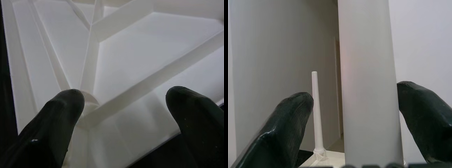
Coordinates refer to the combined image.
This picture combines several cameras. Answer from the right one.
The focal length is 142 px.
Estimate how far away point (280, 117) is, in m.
0.064
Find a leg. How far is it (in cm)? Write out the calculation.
Pixel: (368, 88)
Endpoints: (341, 84), (396, 81)
Apparent size = √((396 − 341)² + (84 − 81)²) = 55 px
Real size ≈ 3.4 cm
Depth = focal length × real size ÷ apparent size = 142 × 3.4 ÷ 55 = 8.8 cm
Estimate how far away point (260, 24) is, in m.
0.806
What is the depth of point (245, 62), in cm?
75.1
